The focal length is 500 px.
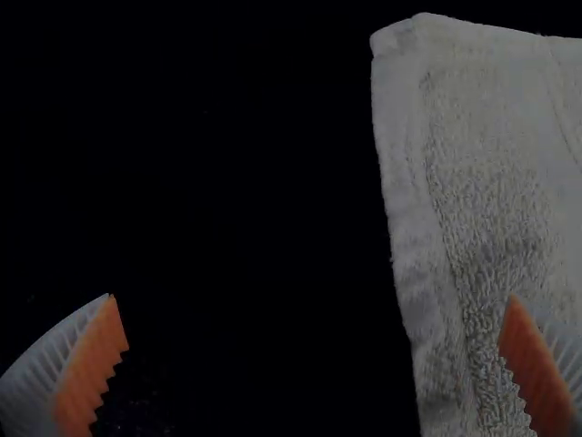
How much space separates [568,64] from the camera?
196 mm

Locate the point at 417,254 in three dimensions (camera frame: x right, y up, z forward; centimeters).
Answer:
(3.3, -0.9, 16.4)

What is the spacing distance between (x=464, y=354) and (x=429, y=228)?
0.147 ft

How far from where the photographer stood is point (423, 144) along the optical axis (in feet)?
0.583

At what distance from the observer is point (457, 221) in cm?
16.8

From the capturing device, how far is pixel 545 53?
0.197m

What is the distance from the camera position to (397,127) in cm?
17.9

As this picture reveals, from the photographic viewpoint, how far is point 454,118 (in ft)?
0.599

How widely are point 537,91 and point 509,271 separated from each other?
0.279 feet

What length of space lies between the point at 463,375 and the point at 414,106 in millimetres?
100

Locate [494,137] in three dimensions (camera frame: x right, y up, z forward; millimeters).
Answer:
(68, 35, 181)

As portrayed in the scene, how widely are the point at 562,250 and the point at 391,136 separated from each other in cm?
7.7

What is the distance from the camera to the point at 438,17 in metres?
0.191

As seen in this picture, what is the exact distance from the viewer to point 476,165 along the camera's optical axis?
176 mm
